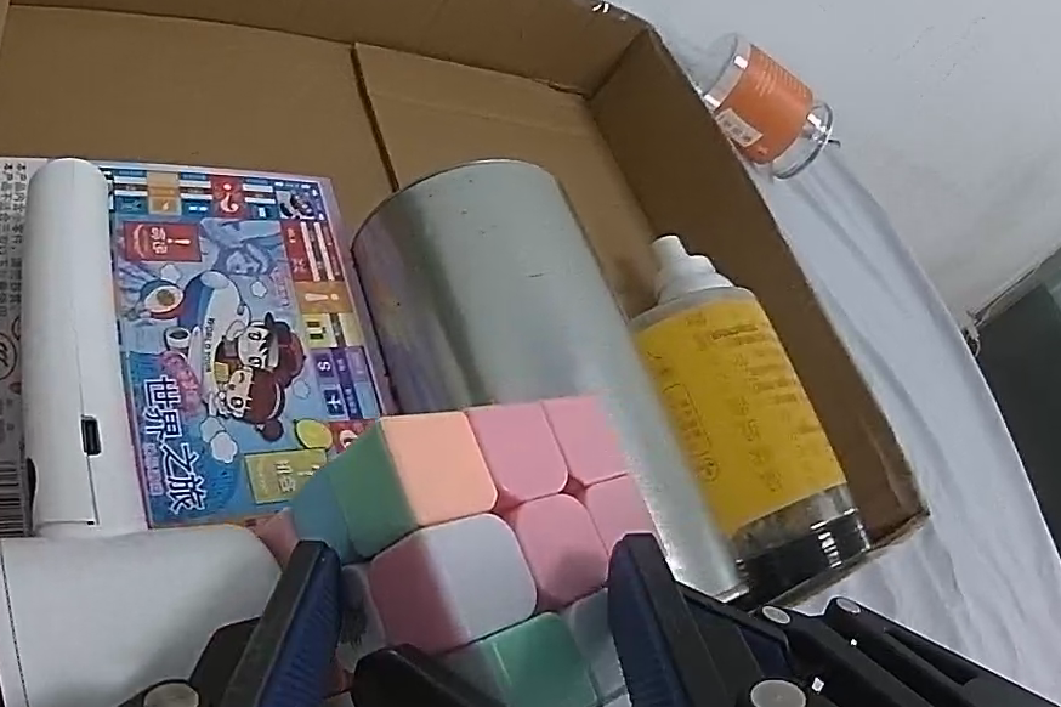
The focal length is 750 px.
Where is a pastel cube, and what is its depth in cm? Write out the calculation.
Location: (447, 584)
Opposite edges: (378, 613), (522, 554)
Apparent size = √((522 − 378)² + (613 − 554)²) = 156 px
Physical size ≈ 2.5 cm
Distance = focal length × physical size ÷ apparent size = 750 × 2.5 ÷ 156 = 12.0 cm
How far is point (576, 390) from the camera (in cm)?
20.9
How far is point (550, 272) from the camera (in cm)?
22.9
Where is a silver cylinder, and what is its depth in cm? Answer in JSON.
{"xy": [487, 294], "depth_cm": 22.6}
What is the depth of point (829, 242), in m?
0.594
